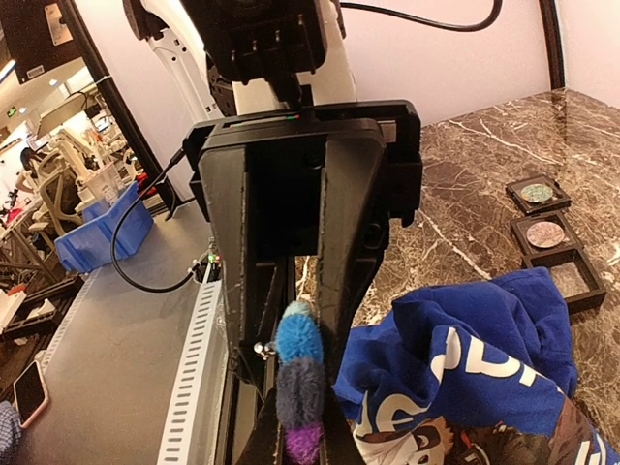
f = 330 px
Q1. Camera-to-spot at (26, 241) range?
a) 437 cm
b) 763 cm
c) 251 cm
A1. c

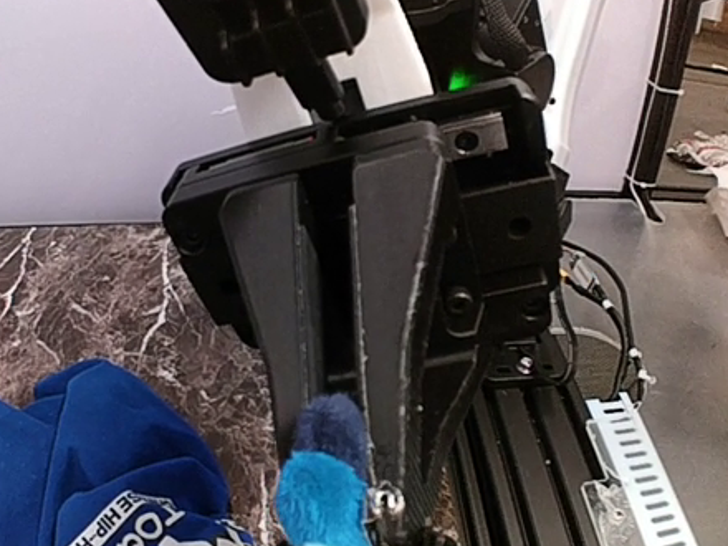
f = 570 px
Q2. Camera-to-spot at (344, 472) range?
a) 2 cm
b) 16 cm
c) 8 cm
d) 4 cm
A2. c

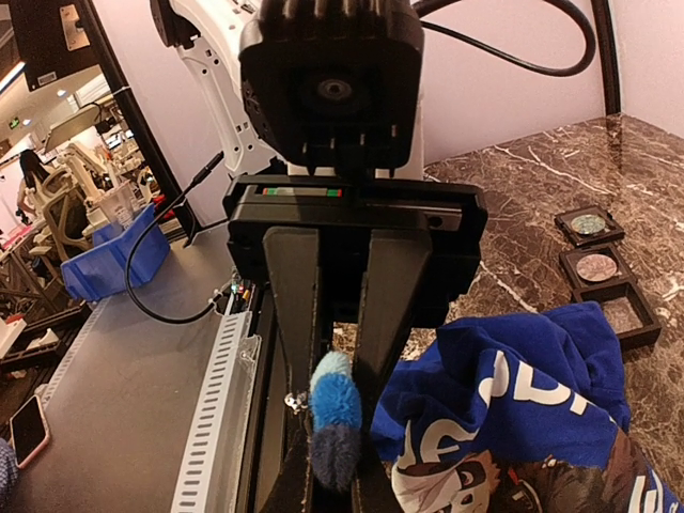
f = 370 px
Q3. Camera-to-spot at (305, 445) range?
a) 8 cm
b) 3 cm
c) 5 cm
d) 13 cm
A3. a

